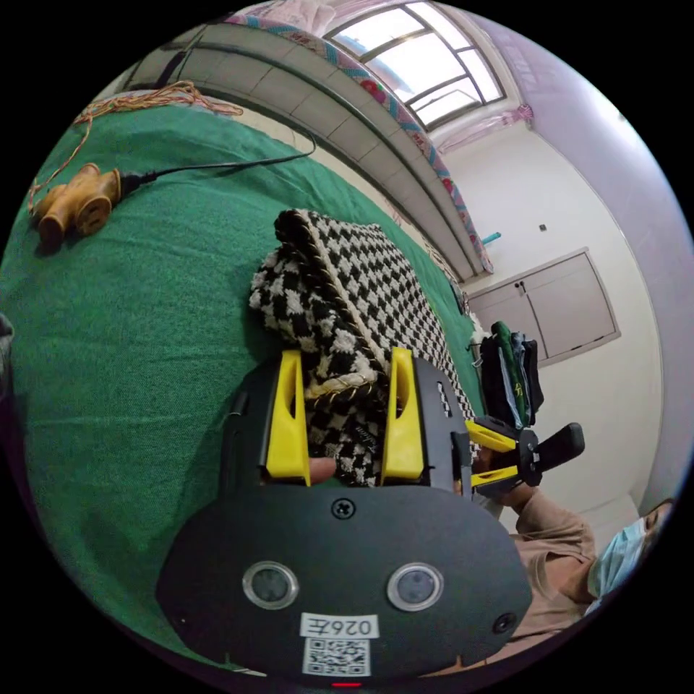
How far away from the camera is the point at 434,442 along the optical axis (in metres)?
0.071

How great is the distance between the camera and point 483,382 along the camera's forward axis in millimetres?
809

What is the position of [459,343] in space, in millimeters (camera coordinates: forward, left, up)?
(682, -401, 40)

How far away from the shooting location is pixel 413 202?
110.3 centimetres

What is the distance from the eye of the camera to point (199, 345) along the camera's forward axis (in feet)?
0.391

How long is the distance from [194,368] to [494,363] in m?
0.994

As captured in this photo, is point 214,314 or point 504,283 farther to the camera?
point 504,283

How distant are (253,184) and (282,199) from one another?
0.159ft

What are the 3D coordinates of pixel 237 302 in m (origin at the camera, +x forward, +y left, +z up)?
(0.148, 0.091, 0.042)

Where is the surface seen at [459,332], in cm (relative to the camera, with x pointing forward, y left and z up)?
(72.8, -43.0, 8.5)

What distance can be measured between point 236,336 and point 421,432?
0.141m

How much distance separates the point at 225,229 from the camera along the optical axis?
0.504ft

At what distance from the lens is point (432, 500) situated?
4.7 cm

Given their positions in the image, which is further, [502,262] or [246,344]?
[502,262]

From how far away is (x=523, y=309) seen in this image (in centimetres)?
180.5

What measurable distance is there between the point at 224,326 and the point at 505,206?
3.297 meters

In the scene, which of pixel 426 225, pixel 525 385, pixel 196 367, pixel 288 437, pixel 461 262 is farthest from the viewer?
pixel 461 262

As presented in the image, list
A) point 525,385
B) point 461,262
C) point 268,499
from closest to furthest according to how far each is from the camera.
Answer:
point 268,499, point 525,385, point 461,262

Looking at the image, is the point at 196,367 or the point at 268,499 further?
the point at 196,367

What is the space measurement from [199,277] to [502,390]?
999 millimetres

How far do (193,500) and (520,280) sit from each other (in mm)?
2883

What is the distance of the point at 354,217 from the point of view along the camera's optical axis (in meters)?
0.341

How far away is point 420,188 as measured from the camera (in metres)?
0.985
